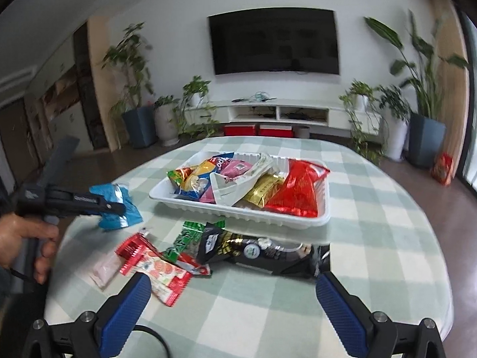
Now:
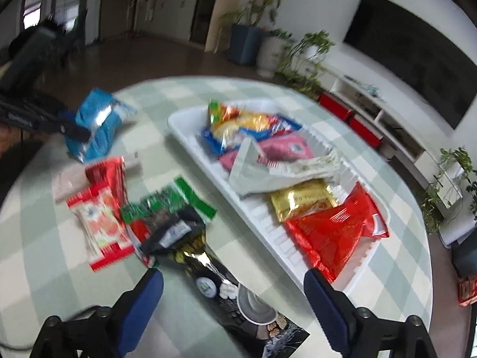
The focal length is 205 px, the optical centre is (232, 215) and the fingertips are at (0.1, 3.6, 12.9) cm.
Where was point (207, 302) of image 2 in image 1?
[258, 266]
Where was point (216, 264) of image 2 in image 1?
[247, 237]
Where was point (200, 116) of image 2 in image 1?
[168, 185]
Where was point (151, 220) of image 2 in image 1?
[189, 250]
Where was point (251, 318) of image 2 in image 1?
[288, 249]
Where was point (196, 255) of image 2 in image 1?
[234, 240]
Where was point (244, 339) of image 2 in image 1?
[296, 269]
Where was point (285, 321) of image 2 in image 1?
[309, 245]
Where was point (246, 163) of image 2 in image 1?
[220, 188]
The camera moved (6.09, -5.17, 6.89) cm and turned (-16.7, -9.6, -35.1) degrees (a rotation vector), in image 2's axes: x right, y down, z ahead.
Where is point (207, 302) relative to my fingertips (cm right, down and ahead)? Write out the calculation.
In image 1: (258, 266)
Lens distortion: small
Without the rotation = (258, 266) rotated by (16.7, 9.6, 35.1) degrees = (274, 225)
Shift in y = 225 - 302 = -77 px
Pixels from centre = 225 - 215 = 10 px
Depth = (focal length * move down - pixels from centre * move ahead) / shift = (205 * (-5.17) - 10 * 6.89) / (-77) = (-1059.85 - 68.9) / (-77) = -1128.75 / (-77) = 14.7 cm
Right of the camera ≈ -1.9 cm
Down from the camera ≈ 6.7 cm
Offset = (right, down, depth) - fingertips = (-1.9, 6.7, 14.7) - (0.1, 3.6, 12.9) = (-2.0, 3.1, 1.8) cm
Would closing now pinch that exact spot? no
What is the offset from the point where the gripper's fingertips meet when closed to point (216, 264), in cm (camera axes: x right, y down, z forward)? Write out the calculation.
In image 1: (247, 237)
Lens distortion: small
Without the rotation = (247, 237) rotated by (16.7, 9.6, 35.1) degrees = (283, 196)
Shift in y = 196 - 264 = -68 px
Pixels from centre = 196 - 215 = -19 px
Depth = (focal length * move down - pixels from centre * move ahead) / shift = (205 * (-5.17) - (-19) * 6.89) / (-68) = (-1059.85 - (-130.91)) / (-68) = -928.94 / (-68) = 13.7 cm
Right of the camera = (x - centre x) * depth / focal length = (216 - 232) * 13.7 / 205 = -1.1 cm
Down from the camera = (y - centre y) * depth / focal length = (264 - 215) * 13.7 / 205 = 3.3 cm
Offset = (right, down, depth) - fingertips = (-1.1, 3.3, 13.7) - (0.1, 3.6, 12.9) = (-1.2, -0.3, 0.8) cm
Would closing now pinch that exact spot? maybe
